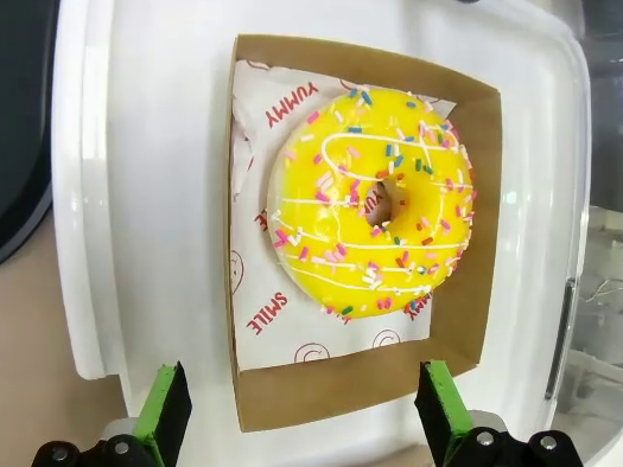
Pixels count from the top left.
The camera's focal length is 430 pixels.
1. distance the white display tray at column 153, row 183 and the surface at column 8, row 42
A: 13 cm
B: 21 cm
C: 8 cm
C
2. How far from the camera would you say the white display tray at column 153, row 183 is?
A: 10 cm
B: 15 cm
B
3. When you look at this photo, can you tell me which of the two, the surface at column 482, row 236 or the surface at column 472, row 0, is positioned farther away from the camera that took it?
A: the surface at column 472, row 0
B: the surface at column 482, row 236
B
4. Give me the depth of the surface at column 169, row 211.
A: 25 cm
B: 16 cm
B
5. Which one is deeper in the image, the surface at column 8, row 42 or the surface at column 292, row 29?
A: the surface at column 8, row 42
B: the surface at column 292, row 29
B
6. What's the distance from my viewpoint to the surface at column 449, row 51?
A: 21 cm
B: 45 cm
A
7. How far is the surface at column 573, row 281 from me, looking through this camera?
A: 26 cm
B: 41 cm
A
